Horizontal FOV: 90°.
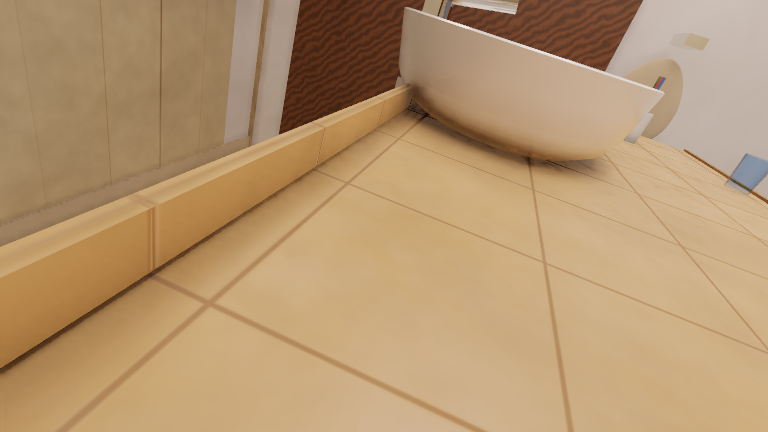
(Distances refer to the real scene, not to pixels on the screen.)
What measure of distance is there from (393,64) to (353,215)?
71.29 inches

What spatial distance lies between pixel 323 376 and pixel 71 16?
152.6cm

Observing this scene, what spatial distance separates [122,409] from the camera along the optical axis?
0.491 ft

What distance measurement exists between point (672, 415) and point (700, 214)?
60.1 centimetres

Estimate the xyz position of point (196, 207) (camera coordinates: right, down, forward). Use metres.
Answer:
(-0.108, -0.005, 0.222)

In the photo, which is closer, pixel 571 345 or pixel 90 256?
pixel 90 256

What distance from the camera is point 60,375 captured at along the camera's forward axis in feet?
0.505

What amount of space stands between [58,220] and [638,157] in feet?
6.192

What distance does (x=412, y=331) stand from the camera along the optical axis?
9.09 inches

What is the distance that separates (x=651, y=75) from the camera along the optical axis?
152.6cm

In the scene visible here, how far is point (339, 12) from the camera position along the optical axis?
1.942 meters

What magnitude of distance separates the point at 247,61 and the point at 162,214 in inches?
85.09

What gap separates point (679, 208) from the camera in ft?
2.207

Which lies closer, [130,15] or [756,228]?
[756,228]

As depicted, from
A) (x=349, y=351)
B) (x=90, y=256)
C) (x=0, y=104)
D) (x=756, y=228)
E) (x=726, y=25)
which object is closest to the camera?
(x=90, y=256)

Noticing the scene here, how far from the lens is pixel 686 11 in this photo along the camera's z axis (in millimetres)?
1570

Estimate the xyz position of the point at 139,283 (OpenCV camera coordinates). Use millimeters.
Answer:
(-129, 36, 204)

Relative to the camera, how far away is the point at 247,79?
2152 mm

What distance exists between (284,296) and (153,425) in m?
0.090

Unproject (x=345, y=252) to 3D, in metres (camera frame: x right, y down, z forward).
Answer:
(-0.028, 0.026, 0.280)

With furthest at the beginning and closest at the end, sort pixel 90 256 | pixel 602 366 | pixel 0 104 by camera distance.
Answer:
pixel 0 104
pixel 602 366
pixel 90 256

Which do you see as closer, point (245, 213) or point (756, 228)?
point (245, 213)

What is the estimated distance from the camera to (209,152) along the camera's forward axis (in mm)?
2060
